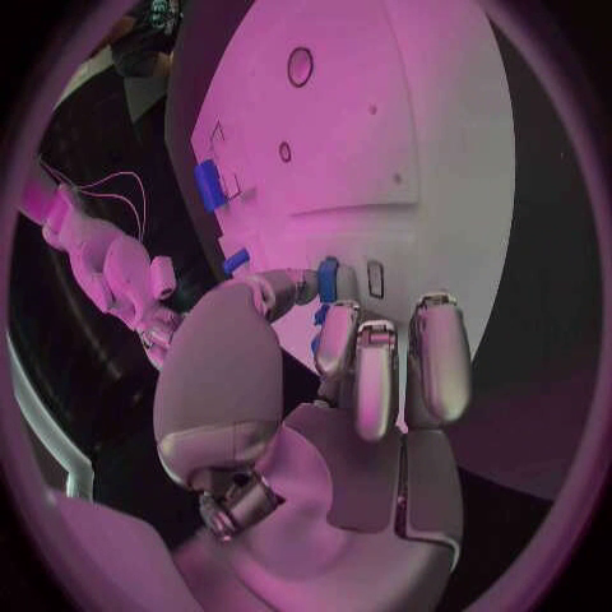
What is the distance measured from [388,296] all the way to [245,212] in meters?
0.17

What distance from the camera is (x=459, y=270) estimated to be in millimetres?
76

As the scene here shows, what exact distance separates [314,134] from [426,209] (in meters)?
0.08

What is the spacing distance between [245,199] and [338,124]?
0.437 feet

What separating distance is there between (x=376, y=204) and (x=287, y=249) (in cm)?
9.7

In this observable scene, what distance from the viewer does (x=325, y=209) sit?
4.59 inches

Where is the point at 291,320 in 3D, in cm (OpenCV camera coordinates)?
(-2.4, 1.4, 24.1)

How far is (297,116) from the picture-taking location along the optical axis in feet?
0.29

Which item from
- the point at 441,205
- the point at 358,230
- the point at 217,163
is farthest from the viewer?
the point at 217,163

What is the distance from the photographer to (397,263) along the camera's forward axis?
10.0cm

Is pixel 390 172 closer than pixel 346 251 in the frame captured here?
Yes

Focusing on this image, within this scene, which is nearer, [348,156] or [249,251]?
[348,156]

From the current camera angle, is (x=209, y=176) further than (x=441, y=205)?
Yes

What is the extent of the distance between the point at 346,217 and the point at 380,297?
0.169ft

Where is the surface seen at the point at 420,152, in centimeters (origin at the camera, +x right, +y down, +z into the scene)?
(5.7, -6.3, 6.3)

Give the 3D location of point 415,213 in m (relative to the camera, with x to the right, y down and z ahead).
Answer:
(0.059, -0.042, 0.080)

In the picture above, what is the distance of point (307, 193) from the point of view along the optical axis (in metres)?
0.12

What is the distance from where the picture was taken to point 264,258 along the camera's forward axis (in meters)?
0.20

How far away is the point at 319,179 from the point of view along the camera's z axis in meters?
0.10

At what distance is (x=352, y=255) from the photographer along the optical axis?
0.392 feet

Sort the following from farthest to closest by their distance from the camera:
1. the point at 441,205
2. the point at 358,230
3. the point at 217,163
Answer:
the point at 217,163
the point at 358,230
the point at 441,205

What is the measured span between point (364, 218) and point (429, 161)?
0.05 meters

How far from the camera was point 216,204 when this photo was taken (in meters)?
0.20
